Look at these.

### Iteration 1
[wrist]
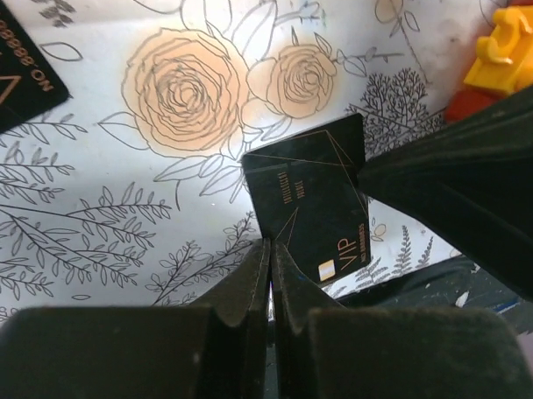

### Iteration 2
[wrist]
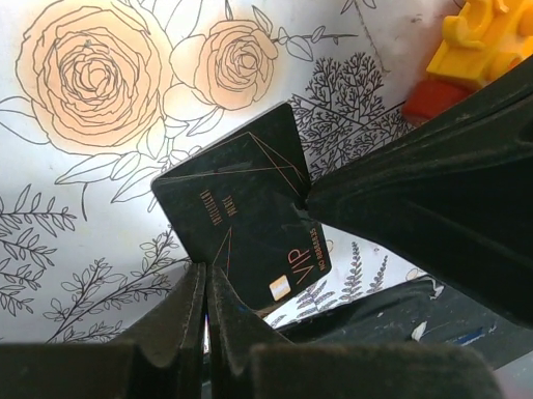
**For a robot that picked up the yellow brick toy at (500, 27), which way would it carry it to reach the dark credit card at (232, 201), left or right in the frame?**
Left

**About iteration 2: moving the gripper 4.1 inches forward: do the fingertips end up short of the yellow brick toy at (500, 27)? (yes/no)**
No

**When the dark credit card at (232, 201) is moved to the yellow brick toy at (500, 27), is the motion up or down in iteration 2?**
Up

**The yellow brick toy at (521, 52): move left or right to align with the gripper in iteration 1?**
Left

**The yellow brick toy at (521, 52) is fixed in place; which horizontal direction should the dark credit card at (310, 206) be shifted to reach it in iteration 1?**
Right

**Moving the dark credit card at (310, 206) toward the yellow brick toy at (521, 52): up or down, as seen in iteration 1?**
Up

